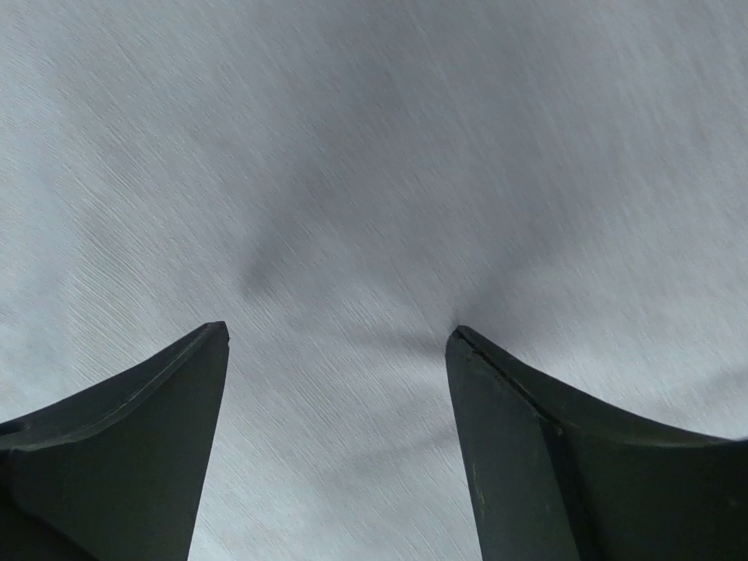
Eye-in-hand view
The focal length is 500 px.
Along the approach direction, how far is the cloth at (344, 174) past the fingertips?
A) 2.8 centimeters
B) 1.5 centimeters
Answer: A
